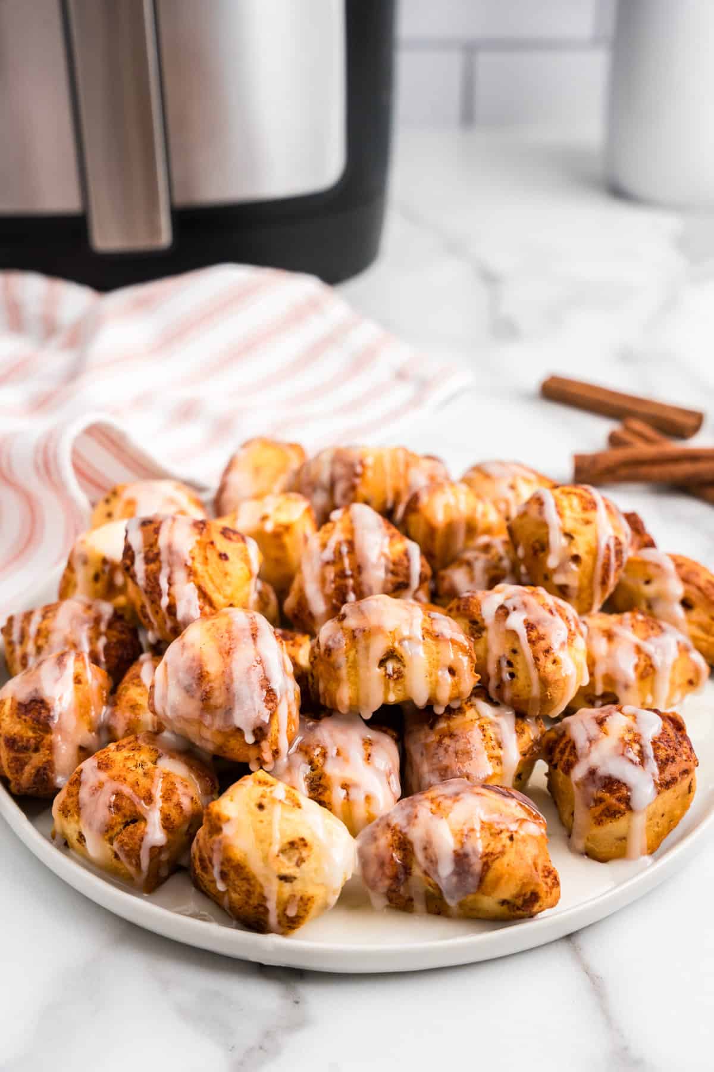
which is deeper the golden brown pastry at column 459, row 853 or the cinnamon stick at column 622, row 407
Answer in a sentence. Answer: Of the two, the golden brown pastry at column 459, row 853 and the cinnamon stick at column 622, row 407, the farther is the cinnamon stick.
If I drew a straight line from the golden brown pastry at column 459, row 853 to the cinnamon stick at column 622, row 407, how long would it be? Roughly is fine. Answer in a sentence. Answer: The estimated distance from the cinnamon stick at column 622, row 407 to the golden brown pastry at column 459, row 853 is 13 inches.
